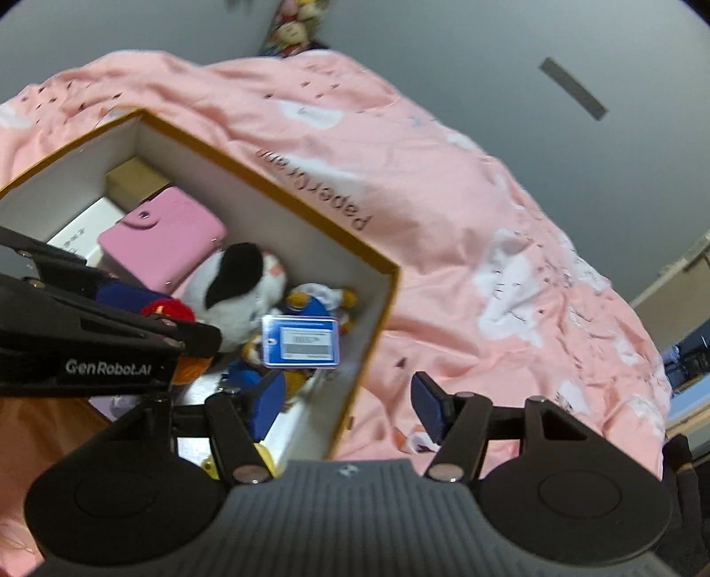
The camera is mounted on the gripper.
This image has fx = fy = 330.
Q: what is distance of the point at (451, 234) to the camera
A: 388 millimetres.
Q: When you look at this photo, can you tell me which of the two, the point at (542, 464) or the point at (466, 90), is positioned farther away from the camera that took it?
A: The point at (466, 90).
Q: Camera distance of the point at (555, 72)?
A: 1140 millimetres.
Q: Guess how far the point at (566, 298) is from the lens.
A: 599 millimetres.
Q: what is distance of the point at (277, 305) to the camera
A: 259 millimetres.
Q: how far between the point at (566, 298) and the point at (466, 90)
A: 1360 millimetres.
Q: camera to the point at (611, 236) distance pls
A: 1406 millimetres.
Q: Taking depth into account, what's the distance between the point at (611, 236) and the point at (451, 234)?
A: 1709 millimetres.
